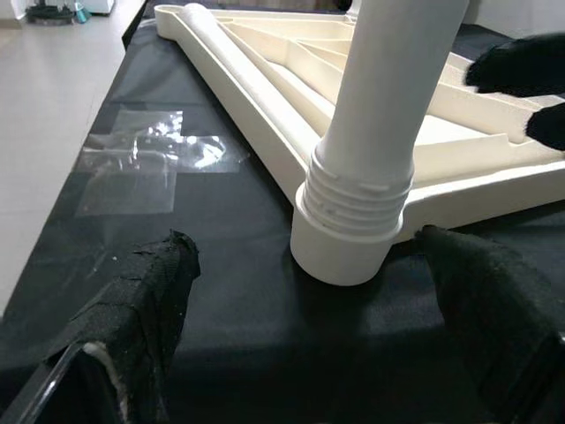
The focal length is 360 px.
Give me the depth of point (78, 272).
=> 18.1cm, roughly.
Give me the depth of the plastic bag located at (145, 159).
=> 26.7cm, roughly.
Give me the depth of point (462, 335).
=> 8.1cm, roughly.
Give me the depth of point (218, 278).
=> 18.7cm, roughly.
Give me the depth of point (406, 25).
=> 11.7cm, roughly.
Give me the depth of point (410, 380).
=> 18.2cm, roughly.
